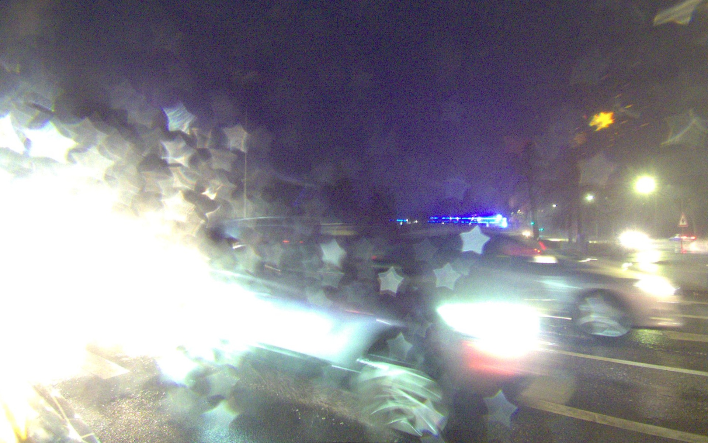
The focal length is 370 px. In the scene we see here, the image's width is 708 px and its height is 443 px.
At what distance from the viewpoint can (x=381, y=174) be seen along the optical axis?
4163cm

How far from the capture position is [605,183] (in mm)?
33374

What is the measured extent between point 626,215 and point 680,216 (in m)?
16.7

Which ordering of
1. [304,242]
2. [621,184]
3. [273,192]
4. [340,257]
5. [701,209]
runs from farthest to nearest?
1. [273,192]
2. [621,184]
3. [701,209]
4. [340,257]
5. [304,242]

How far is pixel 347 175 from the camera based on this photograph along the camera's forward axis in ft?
151

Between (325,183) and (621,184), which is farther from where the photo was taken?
(325,183)

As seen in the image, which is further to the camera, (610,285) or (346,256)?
(610,285)

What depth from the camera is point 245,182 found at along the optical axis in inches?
778

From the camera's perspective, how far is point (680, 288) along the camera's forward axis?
8.71 m

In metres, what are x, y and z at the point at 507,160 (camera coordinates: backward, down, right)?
(-31.17, -4.90, 13.49)

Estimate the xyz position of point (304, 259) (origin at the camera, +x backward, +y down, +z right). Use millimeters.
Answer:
(-4329, 449, -519)

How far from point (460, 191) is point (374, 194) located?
26.6 meters

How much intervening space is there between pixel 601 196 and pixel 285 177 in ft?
119

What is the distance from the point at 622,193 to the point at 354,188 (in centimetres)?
2641

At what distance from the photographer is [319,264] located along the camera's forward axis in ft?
14.7

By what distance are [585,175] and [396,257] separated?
36.9 meters

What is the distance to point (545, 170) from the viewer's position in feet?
91.3

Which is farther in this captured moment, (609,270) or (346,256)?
(609,270)

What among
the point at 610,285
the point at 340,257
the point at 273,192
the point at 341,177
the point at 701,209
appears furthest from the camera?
the point at 273,192

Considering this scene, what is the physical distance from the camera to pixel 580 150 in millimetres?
40831

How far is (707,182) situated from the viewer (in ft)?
261

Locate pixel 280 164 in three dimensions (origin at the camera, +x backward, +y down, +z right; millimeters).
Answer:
(-50665, -7458, -9399)

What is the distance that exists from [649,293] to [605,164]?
3616 centimetres
